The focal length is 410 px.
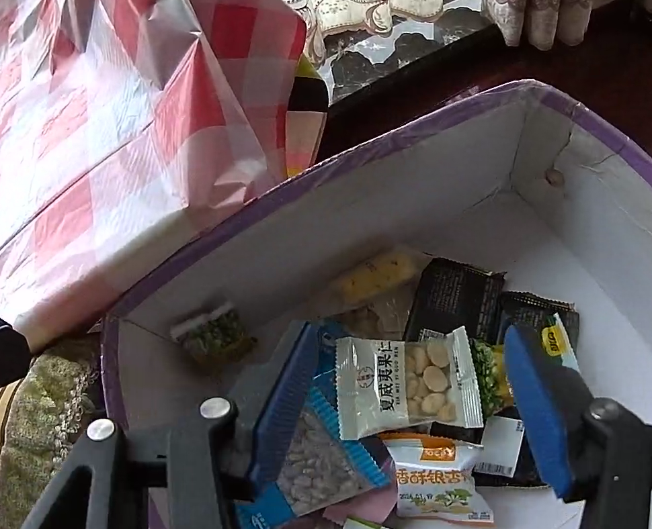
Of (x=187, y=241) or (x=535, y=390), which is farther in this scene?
(x=187, y=241)

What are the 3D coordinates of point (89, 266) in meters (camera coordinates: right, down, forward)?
(-0.127, 0.004, 0.196)

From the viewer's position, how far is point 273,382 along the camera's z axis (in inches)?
3.77

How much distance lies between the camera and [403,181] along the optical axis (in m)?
0.249

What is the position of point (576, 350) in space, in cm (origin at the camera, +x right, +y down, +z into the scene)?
(16.8, 6.4, 24.3)

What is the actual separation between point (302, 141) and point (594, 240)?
1.276 ft

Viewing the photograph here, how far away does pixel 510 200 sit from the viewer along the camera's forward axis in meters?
0.300

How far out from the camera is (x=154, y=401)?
22.6 centimetres

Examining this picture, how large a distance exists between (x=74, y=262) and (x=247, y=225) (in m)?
0.103

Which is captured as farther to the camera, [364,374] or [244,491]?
[364,374]

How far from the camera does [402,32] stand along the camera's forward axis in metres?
0.993

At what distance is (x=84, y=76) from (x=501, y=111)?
0.339 metres

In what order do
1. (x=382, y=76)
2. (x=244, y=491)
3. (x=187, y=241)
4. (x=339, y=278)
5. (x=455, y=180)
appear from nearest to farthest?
(x=244, y=491) < (x=187, y=241) < (x=455, y=180) < (x=339, y=278) < (x=382, y=76)

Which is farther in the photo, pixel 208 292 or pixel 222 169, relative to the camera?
pixel 208 292

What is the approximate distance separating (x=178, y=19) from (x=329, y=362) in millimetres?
232

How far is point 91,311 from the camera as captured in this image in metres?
0.206

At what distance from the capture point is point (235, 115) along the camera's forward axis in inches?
9.30

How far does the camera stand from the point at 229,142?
21.9cm

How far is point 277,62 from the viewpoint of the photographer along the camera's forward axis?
0.421 meters

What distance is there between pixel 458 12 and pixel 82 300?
46.15 inches

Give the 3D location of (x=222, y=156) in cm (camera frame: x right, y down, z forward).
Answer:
(-5.6, -5.5, 21.1)

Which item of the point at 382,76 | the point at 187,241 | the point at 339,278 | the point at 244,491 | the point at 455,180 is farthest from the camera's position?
the point at 382,76
